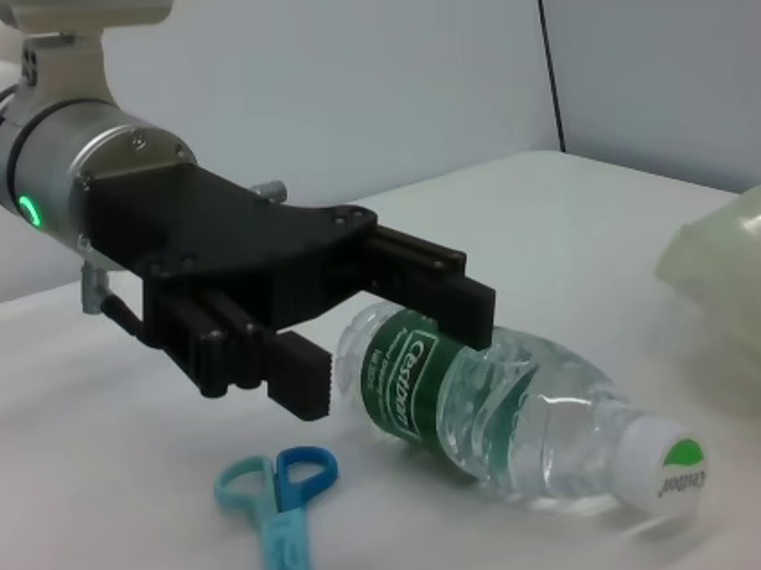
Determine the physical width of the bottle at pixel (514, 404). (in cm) 6 centimetres
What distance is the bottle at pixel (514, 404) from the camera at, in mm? 411 millimetres
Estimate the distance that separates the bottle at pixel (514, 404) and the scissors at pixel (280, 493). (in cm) 12 centimetres
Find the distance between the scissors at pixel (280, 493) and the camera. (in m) 0.46 metres
